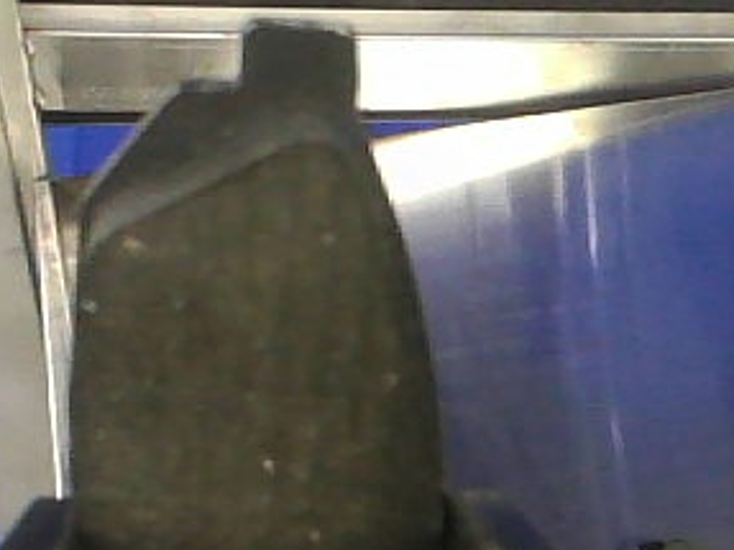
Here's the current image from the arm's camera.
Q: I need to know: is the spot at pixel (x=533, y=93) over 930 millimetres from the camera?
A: nope
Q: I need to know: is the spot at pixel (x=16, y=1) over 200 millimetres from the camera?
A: yep
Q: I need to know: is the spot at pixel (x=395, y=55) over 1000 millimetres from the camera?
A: nope
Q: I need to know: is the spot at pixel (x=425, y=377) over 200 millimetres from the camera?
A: nope
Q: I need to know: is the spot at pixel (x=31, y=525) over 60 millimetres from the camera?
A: yep
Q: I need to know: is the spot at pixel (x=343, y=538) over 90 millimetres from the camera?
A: yep
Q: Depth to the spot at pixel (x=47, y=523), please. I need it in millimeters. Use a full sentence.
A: The camera depth at the spot at pixel (x=47, y=523) is 112 millimetres.
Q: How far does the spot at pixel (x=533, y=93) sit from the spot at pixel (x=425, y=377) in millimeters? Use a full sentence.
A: The distance of the spot at pixel (x=425, y=377) from the spot at pixel (x=533, y=93) is about 530 millimetres.
